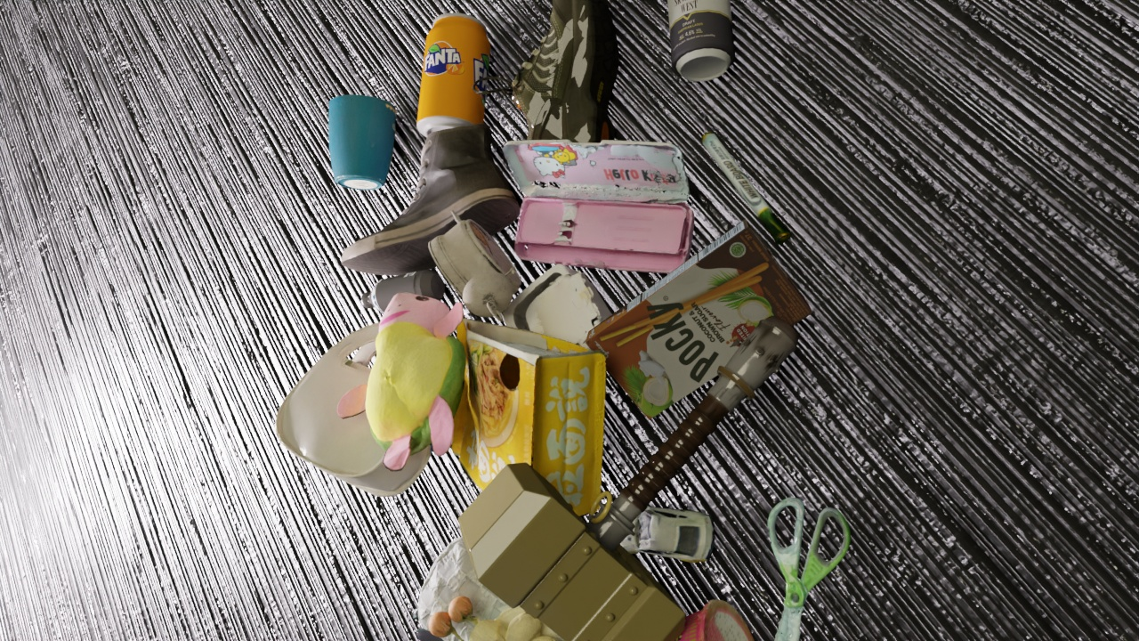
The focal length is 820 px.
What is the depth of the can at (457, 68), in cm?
99.1
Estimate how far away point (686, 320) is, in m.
0.759
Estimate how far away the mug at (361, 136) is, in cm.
106.1
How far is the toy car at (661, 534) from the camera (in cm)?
78.0
